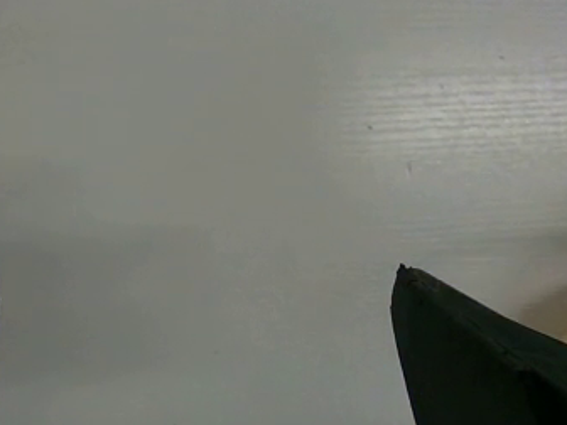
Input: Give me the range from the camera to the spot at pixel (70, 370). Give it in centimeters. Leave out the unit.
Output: 38.2
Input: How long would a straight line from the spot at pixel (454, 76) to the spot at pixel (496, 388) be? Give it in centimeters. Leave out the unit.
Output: 31.1
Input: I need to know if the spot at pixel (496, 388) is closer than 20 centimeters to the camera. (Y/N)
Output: Y
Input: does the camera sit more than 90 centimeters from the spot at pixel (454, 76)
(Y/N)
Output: N
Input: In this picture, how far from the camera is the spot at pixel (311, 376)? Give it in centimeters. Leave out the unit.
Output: 39.1
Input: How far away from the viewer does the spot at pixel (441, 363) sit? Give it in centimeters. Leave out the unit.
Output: 11.9
